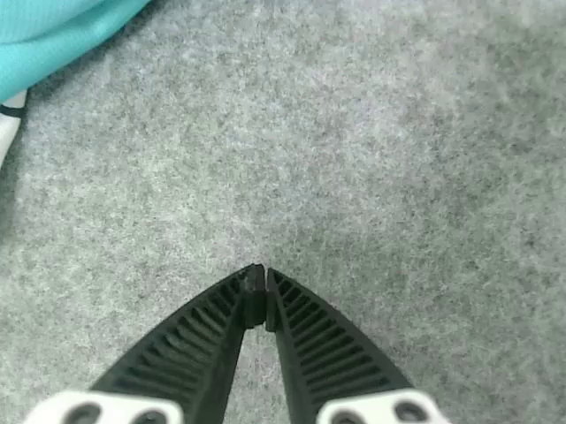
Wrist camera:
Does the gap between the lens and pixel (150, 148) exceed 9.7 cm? yep
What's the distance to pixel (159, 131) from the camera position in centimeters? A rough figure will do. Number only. 15
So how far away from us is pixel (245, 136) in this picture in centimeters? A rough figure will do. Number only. 14
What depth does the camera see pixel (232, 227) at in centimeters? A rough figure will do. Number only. 14
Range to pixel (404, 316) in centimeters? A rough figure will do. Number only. 13
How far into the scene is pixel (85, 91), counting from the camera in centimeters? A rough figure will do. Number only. 15
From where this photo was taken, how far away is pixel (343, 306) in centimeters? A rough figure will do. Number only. 13
